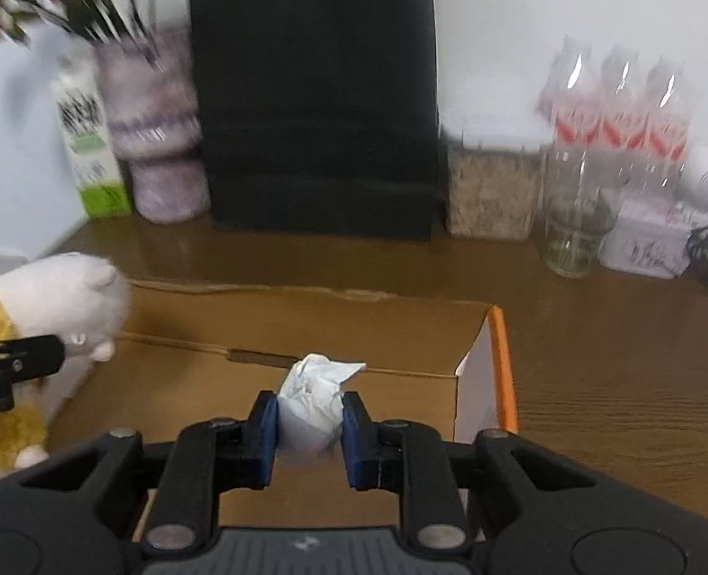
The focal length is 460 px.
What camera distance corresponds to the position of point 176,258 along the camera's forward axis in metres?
0.492

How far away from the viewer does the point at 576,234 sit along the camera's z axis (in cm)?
43.8

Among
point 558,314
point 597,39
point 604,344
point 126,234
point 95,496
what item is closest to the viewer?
point 95,496

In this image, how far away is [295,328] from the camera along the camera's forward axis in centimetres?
33.0

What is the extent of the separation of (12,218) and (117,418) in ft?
2.502

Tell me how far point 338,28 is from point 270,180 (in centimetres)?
18.4

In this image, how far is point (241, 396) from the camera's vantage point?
32.5cm

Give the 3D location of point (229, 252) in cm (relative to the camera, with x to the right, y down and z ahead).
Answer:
(-13.8, -3.9, 49.8)

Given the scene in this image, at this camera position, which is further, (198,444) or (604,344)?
(604,344)

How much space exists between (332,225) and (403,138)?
0.423 feet

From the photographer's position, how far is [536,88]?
48.7cm

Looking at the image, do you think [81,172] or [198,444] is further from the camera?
[81,172]

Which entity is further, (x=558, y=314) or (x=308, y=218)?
(x=308, y=218)

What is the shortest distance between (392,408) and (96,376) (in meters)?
0.243

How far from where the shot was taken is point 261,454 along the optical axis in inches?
3.66

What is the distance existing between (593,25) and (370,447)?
21.38 inches

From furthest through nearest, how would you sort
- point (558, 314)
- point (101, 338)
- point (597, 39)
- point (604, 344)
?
point (597, 39) > point (558, 314) > point (604, 344) > point (101, 338)

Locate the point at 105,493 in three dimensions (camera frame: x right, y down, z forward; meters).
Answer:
(-0.040, 0.034, 0.063)

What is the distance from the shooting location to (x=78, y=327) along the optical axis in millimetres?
205

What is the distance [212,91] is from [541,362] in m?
0.420

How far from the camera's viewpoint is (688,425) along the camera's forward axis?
0.920ft

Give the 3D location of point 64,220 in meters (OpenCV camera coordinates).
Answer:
(-0.550, -0.131, 0.749)

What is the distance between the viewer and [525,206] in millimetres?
464
